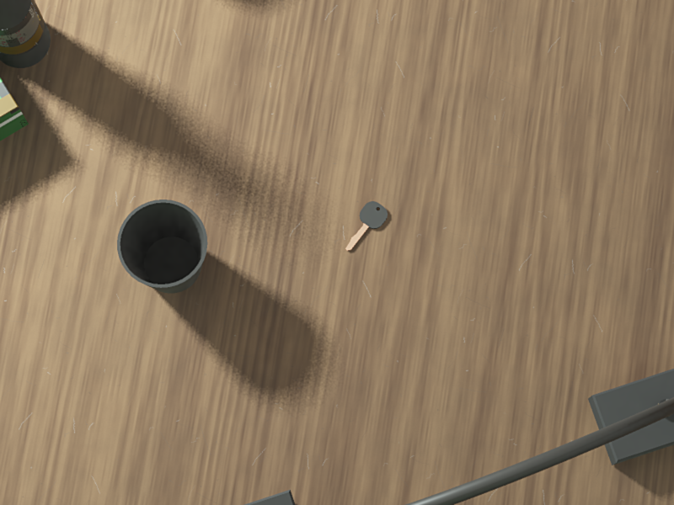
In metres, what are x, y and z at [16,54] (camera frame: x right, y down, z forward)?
(-0.321, -0.199, 1.728)

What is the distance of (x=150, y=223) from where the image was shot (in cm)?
168.2

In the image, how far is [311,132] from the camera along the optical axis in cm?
175.6

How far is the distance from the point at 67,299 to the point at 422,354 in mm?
358

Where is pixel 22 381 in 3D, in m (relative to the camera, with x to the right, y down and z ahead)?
(-0.311, 0.128, 1.701)

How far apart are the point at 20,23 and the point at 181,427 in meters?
0.423

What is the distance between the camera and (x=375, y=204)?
1.736 m

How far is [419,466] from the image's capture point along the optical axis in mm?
1683

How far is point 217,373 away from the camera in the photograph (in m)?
1.703

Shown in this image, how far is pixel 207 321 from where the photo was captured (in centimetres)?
171.4

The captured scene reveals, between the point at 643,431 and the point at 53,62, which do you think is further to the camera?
the point at 53,62

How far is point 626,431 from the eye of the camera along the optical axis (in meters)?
1.416

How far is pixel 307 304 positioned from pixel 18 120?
344 mm

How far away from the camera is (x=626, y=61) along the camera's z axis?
1772mm

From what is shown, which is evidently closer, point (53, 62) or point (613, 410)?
point (613, 410)

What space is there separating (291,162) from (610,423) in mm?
412
